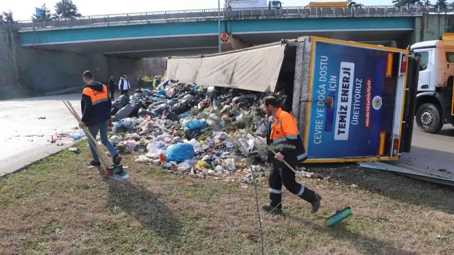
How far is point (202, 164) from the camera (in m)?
5.70
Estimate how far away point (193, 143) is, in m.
6.56
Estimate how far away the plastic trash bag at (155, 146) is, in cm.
669.1
